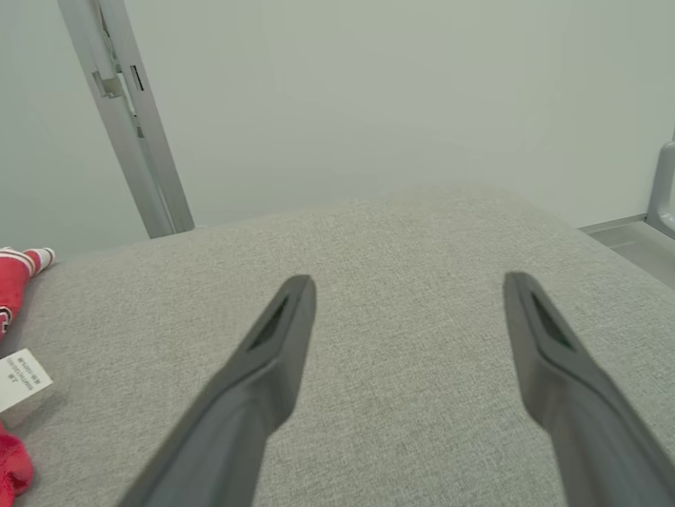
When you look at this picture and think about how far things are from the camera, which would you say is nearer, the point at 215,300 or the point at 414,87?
point at 215,300
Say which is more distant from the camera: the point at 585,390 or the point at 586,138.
point at 586,138
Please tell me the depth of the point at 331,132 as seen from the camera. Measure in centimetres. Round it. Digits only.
79
